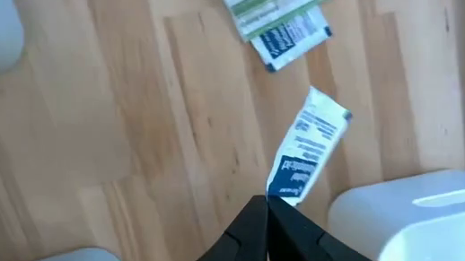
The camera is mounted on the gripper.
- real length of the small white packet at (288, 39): 54 millimetres
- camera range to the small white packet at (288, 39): 207 millimetres
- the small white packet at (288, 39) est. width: 26 millimetres
